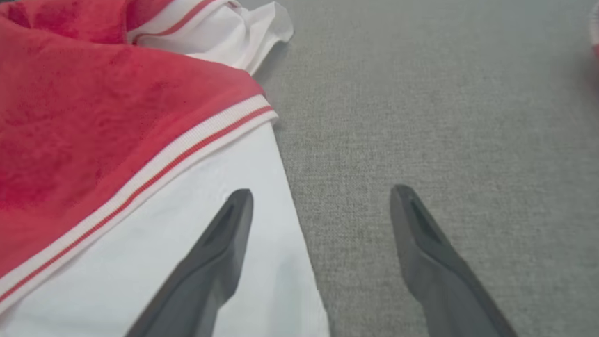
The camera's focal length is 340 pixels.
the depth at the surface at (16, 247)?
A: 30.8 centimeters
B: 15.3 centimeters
B
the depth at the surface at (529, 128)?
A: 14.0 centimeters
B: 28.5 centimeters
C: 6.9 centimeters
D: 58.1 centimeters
A
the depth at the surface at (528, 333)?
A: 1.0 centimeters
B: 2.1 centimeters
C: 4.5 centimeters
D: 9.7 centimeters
D
